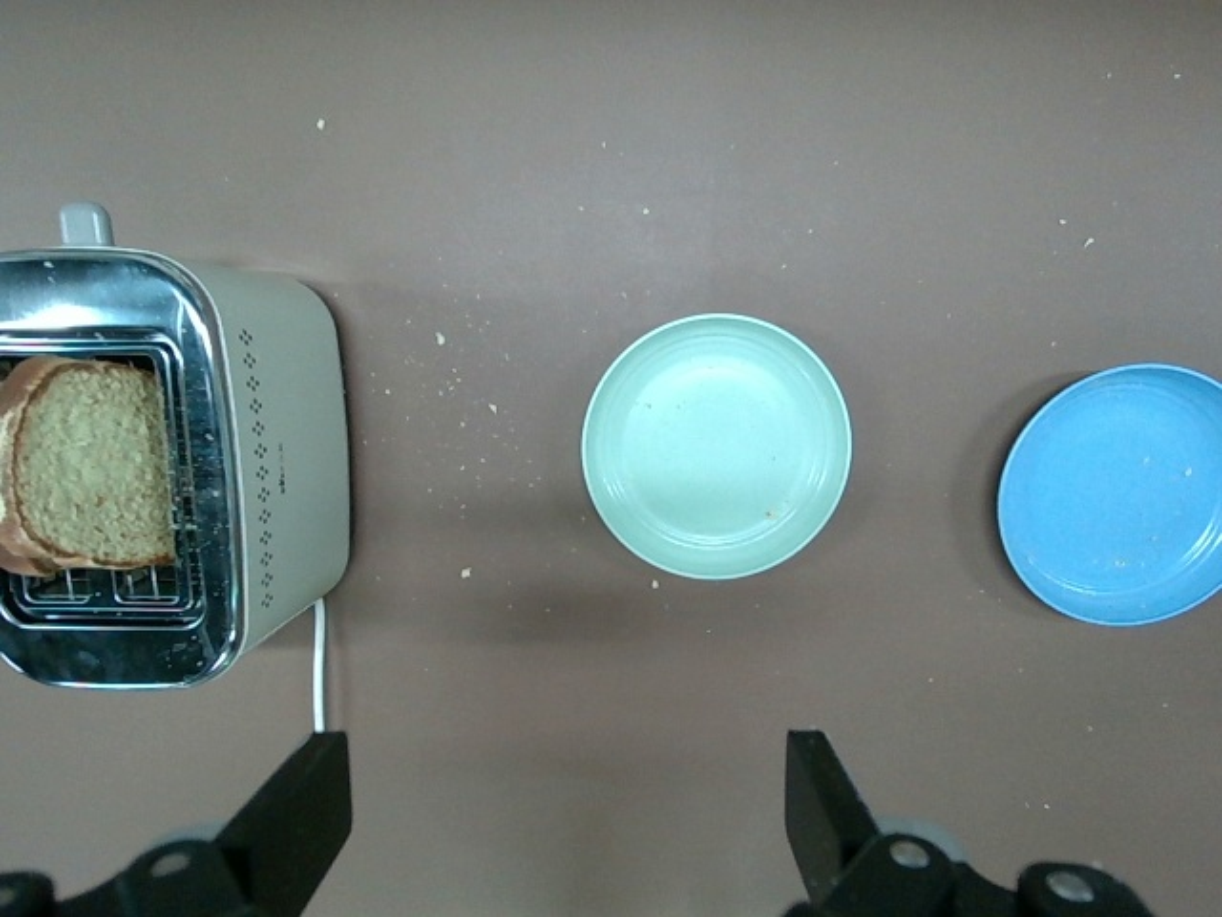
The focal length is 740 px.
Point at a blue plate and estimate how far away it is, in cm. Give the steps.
Pixel: (1127, 493)
Opposite edges: (1109, 369), (1109, 625)
Size in the image = 625 - 369 = 256 px
Physical size ~ 19.4 cm
Depth = focal length * physical size / size in the image = 740 * 19.4 / 256 = 56.1 cm
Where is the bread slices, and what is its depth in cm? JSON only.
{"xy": [94, 488], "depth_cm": 37.3}
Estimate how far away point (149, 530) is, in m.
0.397
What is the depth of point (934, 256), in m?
0.542
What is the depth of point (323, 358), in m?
0.526
